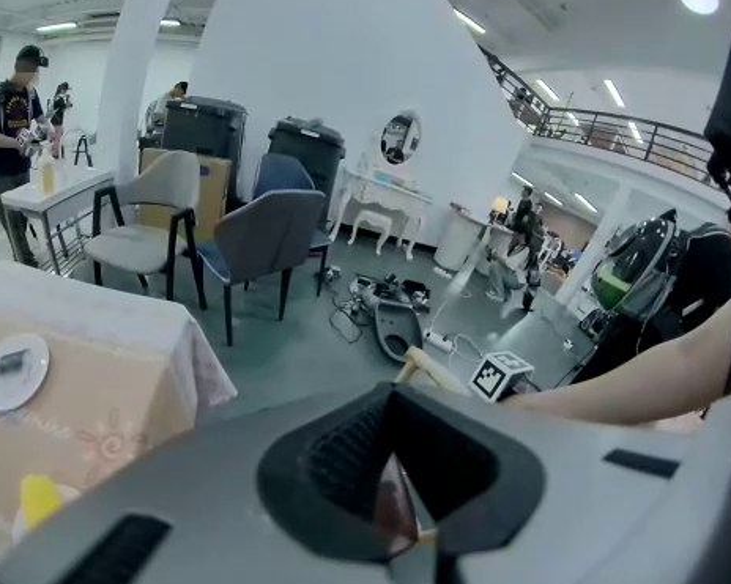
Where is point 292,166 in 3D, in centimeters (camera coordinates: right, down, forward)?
(-48.5, -79.8, 138.7)

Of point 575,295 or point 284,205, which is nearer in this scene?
point 284,205

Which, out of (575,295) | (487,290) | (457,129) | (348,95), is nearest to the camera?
(348,95)

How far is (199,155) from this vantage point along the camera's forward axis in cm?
134.2

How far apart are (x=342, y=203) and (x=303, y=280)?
36.03 inches

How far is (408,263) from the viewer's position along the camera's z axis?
2.618m

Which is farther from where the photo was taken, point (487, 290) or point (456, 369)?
point (487, 290)

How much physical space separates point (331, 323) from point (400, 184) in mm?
1705

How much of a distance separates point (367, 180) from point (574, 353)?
2.921m

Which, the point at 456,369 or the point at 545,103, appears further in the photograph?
the point at 545,103

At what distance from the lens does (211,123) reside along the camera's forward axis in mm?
1282

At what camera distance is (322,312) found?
154.6 centimetres

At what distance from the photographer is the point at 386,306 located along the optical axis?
1589 millimetres

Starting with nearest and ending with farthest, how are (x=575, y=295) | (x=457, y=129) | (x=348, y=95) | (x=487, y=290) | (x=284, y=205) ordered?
(x=284, y=205) → (x=348, y=95) → (x=457, y=129) → (x=487, y=290) → (x=575, y=295)

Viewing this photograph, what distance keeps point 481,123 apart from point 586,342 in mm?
3201

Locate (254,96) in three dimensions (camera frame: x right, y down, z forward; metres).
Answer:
(-1.077, -1.759, 1.698)

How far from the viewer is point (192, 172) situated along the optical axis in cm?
90.1

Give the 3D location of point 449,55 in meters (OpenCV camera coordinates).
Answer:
(0.833, -2.483, 1.706)

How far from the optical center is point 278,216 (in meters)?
0.773

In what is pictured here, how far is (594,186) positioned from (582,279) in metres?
1.976

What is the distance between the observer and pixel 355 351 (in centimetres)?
136.2

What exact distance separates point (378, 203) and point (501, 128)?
1967 millimetres

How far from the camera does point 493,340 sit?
1873mm
